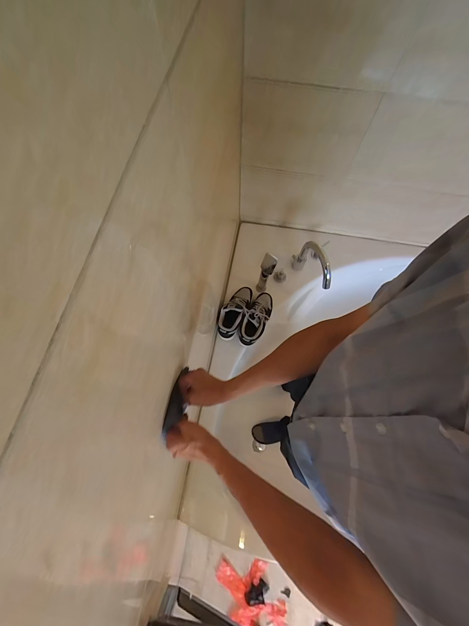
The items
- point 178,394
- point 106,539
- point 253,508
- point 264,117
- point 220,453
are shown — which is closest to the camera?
point 253,508

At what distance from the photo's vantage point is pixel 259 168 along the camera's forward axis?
104.8 centimetres

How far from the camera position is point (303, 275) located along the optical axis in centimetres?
130.6

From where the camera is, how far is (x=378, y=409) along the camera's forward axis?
0.889ft

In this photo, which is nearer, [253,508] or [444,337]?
[444,337]

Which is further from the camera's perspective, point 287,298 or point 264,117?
point 287,298

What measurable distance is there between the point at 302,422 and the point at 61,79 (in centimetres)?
47.0

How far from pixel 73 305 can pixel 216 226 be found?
3.976 ft

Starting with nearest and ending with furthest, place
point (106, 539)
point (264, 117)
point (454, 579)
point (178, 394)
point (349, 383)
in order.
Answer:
point (454, 579)
point (349, 383)
point (178, 394)
point (264, 117)
point (106, 539)

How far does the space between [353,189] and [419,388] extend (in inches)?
39.75

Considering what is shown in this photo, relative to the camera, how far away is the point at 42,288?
0.172m

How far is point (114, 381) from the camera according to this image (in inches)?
44.96

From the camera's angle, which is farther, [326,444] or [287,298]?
[287,298]

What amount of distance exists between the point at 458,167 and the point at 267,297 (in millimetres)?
811

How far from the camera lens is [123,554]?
1271mm

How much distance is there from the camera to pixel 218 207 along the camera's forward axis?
1233mm

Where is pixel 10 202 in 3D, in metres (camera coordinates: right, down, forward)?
(-0.126, -0.062, 0.142)

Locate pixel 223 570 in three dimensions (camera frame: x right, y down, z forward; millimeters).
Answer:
(-55, 1313, 1286)

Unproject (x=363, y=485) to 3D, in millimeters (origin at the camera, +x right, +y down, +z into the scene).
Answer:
(143, 190, 278)

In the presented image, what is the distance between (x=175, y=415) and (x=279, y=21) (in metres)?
0.916

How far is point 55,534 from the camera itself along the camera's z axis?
117.2cm

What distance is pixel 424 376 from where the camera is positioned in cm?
22.7

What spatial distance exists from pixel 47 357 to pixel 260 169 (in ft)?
3.597
